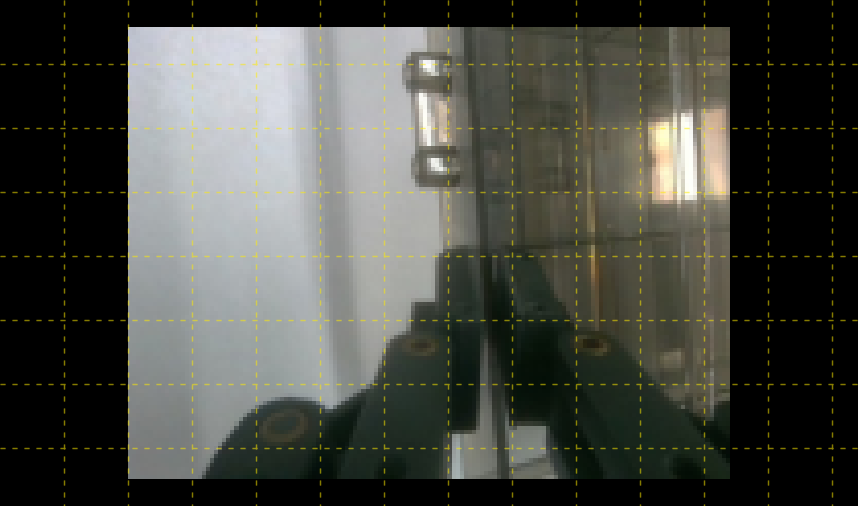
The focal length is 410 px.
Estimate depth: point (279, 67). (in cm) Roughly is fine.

18 cm

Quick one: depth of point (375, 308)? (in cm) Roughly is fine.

19 cm

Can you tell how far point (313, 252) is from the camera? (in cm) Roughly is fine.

18 cm

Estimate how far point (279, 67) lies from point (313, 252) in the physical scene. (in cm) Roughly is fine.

8 cm

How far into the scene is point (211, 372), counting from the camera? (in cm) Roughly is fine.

17 cm

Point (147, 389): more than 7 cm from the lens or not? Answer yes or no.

yes

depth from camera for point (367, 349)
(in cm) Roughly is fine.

19 cm

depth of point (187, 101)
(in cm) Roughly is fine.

17 cm

